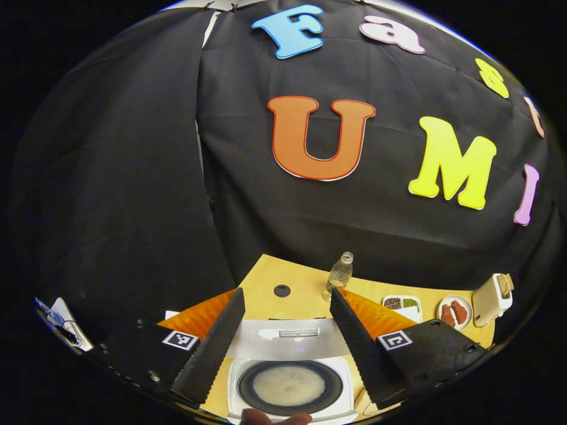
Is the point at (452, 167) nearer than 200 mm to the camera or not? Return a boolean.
False

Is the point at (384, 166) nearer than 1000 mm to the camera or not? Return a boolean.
True

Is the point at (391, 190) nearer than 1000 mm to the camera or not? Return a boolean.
True

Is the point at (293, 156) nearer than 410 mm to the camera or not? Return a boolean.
False

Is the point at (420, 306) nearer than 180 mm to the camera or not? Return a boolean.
False

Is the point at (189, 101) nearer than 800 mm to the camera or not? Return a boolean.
True

